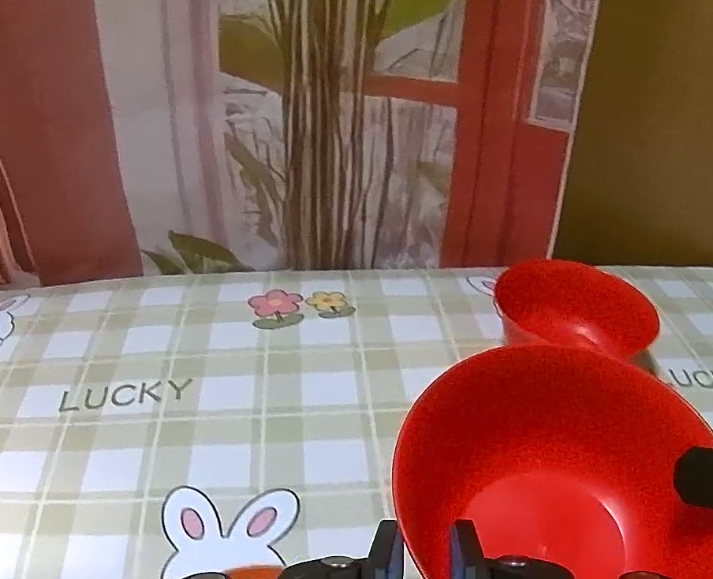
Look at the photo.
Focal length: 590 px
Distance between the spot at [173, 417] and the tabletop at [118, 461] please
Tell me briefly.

Estimated: 46 mm.

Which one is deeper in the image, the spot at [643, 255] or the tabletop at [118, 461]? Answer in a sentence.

The spot at [643, 255] is farther.

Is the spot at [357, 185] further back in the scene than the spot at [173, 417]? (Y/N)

Y

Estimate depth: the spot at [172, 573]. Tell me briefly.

258 mm from the camera.

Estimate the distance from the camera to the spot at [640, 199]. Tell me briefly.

543 mm or so.

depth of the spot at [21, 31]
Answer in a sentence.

The camera is 375 mm from the spot at [21, 31].

